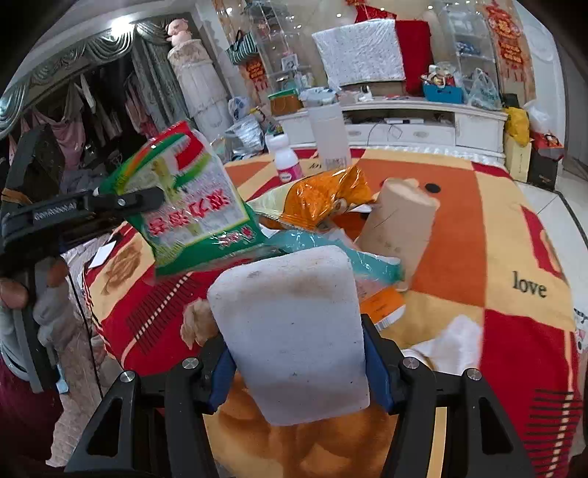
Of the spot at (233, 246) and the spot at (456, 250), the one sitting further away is the spot at (456, 250).
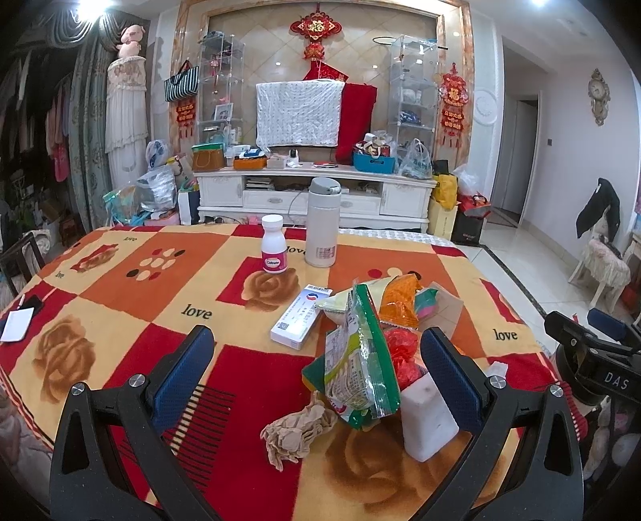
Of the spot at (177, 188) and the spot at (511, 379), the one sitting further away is the spot at (177, 188).
